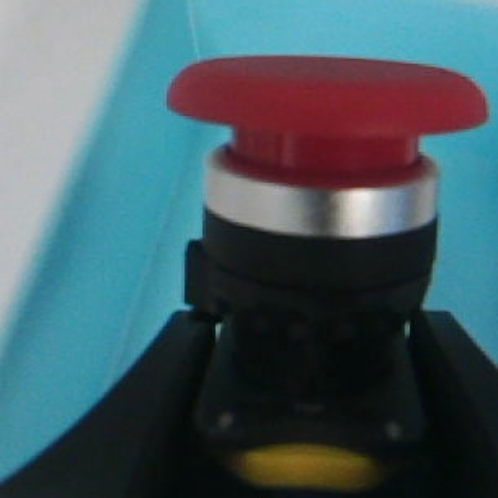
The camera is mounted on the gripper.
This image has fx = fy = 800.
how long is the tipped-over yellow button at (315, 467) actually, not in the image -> 16 mm.
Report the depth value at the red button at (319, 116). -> 82 mm.
